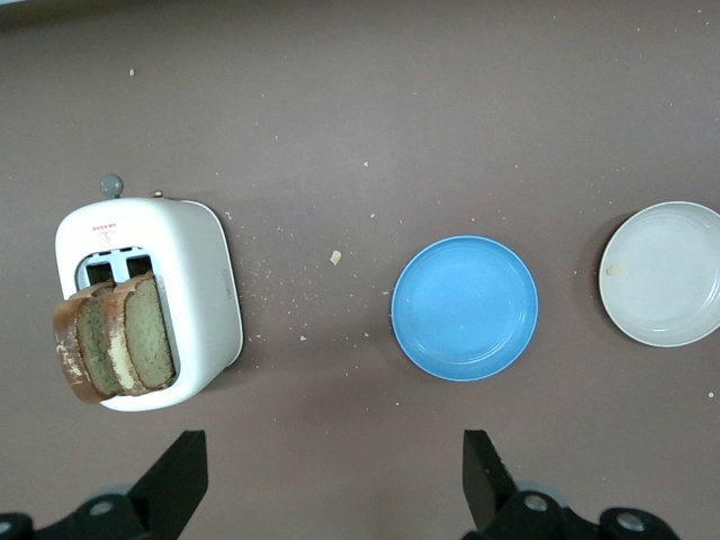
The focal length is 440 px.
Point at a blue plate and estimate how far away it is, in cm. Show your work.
Pixel: (466, 293)
Opposite edges: (392, 308), (537, 308)
Size in the image = 537 − 392 = 145 px
True size ≈ 19.7 cm
Distance = focal length × true size ÷ size in the image = 440 × 19.7 ÷ 145 = 59.8 cm
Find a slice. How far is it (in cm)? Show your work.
Pixel: (81, 345)
Opposite edges: (83, 291), (90, 403)
Size in the image = √((90 − 83)² + (403 − 291)²) = 112 px
True size ≈ 10.2 cm
Distance = focal length × true size ÷ size in the image = 440 × 10.2 ÷ 112 = 40.1 cm
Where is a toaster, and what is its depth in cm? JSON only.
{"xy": [118, 239], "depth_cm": 43.3}
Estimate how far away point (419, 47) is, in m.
0.57
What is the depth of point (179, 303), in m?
0.44
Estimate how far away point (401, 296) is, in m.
0.59
